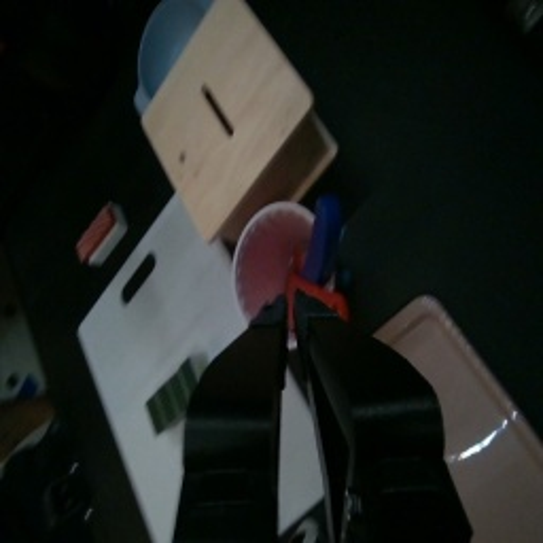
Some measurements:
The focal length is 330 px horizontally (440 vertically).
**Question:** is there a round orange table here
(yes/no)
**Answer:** no

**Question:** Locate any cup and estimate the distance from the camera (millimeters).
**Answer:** (272,257), 376 millimeters

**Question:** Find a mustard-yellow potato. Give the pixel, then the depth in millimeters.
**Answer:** not found

